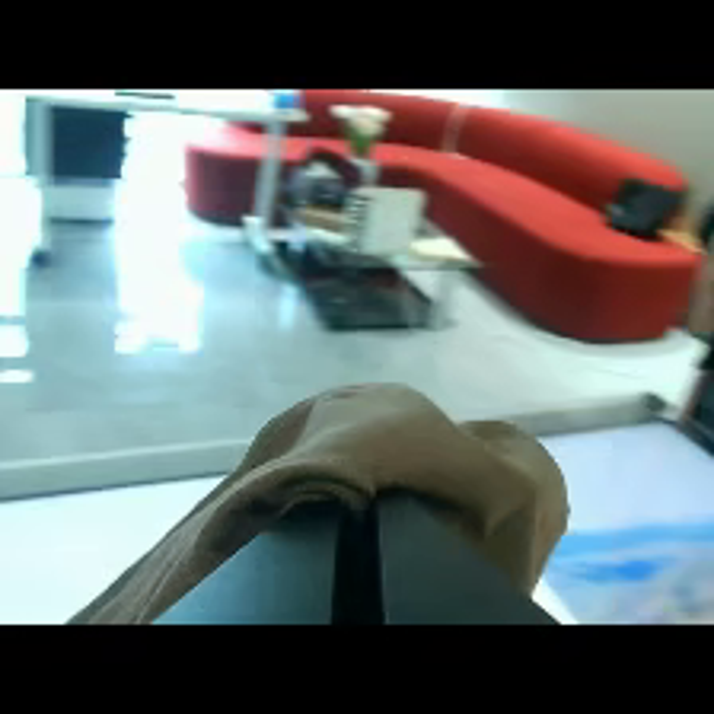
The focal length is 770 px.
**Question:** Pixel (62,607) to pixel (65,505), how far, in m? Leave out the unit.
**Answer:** 0.186

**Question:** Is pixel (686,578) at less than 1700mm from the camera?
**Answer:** yes

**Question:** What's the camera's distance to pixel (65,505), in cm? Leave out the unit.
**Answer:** 99.2

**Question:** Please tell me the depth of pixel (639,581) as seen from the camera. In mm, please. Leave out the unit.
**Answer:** 954

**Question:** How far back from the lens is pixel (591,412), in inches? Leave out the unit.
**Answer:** 52.1

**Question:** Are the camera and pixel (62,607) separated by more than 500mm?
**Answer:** yes

